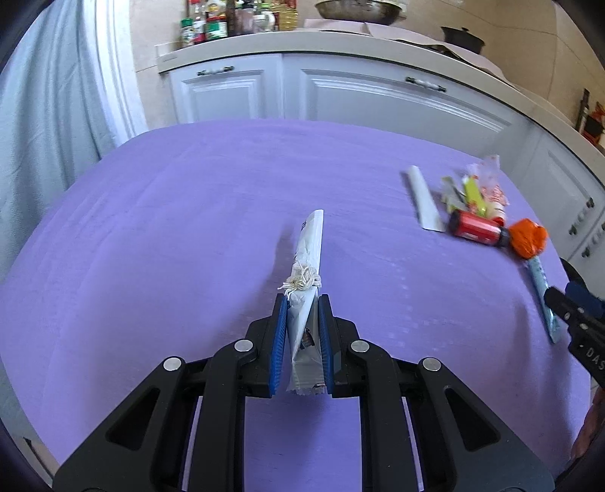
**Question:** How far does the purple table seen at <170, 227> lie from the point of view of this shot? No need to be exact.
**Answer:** Depth: 7 inches.

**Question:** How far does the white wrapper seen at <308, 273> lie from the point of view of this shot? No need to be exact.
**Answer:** Depth: 5 inches.

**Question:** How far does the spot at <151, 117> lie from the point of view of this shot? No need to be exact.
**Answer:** Depth: 21 inches.

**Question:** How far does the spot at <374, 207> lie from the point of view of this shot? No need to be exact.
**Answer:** Depth: 8 inches.

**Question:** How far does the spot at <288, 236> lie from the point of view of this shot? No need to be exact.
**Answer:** Depth: 7 inches.

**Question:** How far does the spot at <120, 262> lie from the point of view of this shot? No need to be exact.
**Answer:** Depth: 6 inches.

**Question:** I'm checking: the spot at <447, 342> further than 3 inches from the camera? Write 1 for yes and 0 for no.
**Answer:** 1

